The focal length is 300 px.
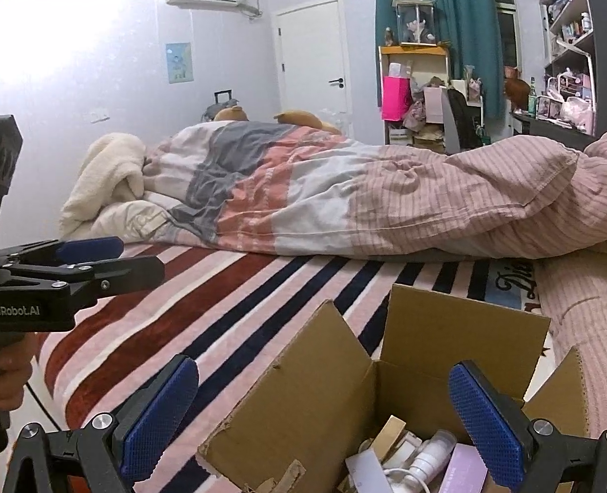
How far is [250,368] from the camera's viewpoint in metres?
0.361

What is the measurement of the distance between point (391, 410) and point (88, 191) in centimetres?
88.2

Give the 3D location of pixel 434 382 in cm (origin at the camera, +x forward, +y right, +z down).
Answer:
(20.5, 10.4, 10.6)

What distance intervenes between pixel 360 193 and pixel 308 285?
7.65 inches

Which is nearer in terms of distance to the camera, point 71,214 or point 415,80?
point 71,214

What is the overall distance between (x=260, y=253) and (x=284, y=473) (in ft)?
1.665

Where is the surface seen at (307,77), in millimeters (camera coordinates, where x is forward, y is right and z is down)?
(2988, 19, -1894)

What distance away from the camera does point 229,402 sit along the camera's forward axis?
315 millimetres

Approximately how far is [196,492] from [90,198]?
78.9 centimetres

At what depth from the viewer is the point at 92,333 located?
0.428 meters

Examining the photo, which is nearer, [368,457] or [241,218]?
[368,457]

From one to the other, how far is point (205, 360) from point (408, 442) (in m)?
0.283

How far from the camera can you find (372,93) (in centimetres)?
268.8

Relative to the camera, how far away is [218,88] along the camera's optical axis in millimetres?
2562

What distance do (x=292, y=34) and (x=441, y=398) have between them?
3.658 metres

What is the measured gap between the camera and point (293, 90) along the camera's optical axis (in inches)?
123.98

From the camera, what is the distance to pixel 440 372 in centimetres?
20.1

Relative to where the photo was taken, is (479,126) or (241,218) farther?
(479,126)

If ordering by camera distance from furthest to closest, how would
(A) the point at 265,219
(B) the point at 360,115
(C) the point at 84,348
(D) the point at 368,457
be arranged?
(B) the point at 360,115 → (A) the point at 265,219 → (C) the point at 84,348 → (D) the point at 368,457

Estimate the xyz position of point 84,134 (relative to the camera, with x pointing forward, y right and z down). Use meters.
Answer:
(1.671, -1.621, -0.864)

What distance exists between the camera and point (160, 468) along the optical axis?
23.2cm

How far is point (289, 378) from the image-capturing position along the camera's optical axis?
6.63 inches

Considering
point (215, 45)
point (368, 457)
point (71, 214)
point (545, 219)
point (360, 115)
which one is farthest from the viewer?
point (360, 115)
